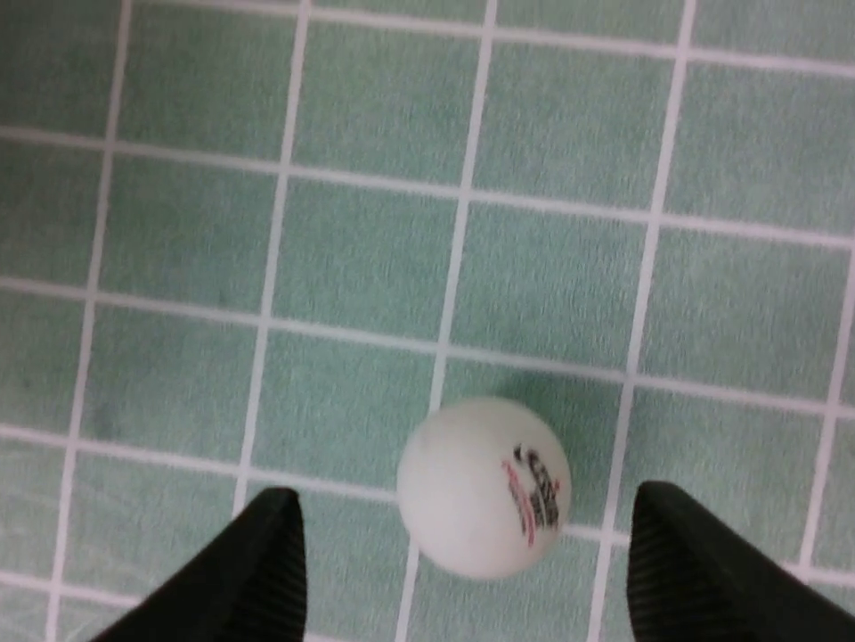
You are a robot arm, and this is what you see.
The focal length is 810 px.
Determine the physical width of the ball. (in cm) A rough figure will do.
4
